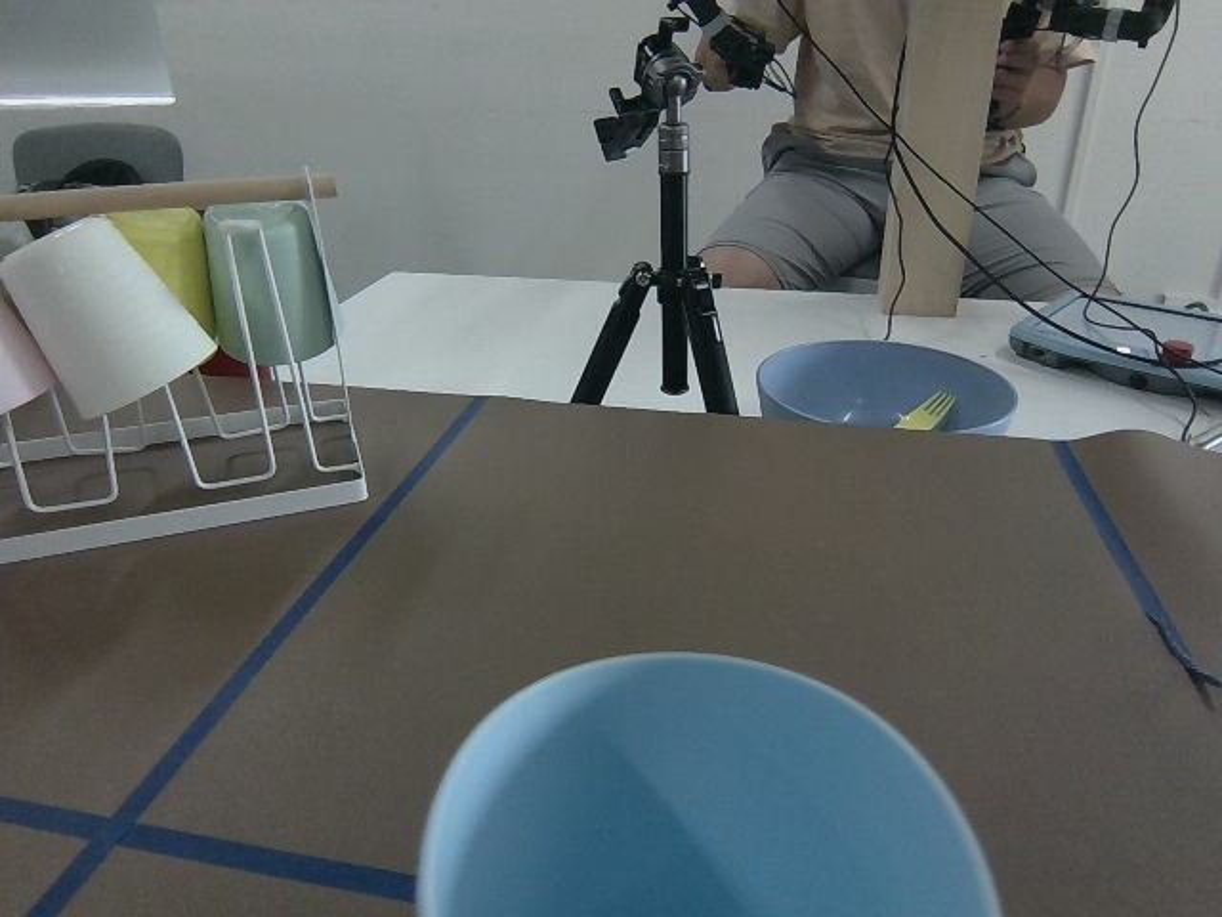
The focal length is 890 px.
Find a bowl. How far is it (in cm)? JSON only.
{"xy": [863, 383], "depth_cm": 77.1}
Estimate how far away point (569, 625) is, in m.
0.42
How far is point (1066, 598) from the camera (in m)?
0.43
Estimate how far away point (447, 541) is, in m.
0.48
